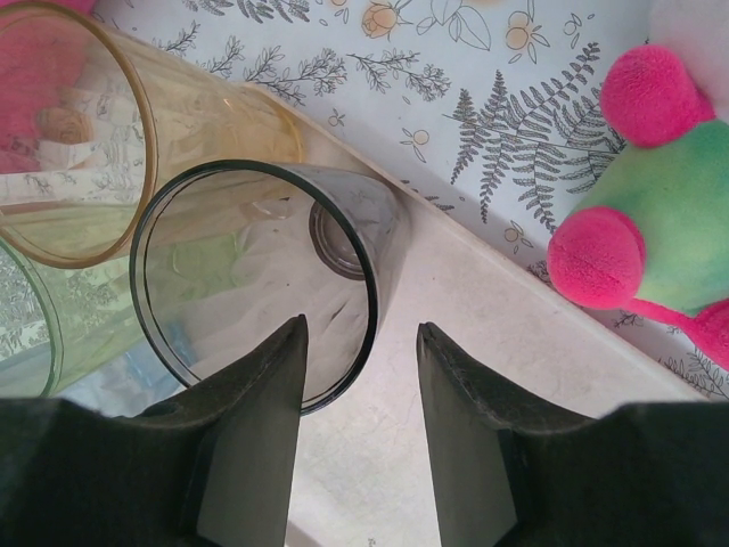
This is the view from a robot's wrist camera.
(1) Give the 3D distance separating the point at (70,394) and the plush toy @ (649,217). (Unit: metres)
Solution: ~0.438 metres.
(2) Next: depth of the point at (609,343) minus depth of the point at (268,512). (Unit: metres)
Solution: ~0.154 metres.
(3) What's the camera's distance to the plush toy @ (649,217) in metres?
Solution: ~0.173 metres.
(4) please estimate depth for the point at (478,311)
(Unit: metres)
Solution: ~0.260 metres.
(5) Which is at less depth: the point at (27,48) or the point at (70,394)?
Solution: The point at (27,48).
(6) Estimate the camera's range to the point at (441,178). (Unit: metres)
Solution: ~0.250 metres.
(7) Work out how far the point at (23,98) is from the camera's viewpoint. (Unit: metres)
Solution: ~0.156 metres.
